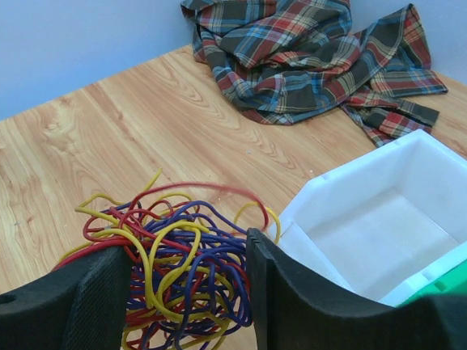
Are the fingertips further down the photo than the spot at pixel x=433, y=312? No
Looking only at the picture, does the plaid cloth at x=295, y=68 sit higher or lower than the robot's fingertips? Higher
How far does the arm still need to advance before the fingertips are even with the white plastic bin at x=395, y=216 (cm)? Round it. 14 centimetres
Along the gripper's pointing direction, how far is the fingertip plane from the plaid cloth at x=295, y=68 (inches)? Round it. 16 inches
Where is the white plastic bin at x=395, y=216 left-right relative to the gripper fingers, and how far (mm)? Right by 211 millimetres
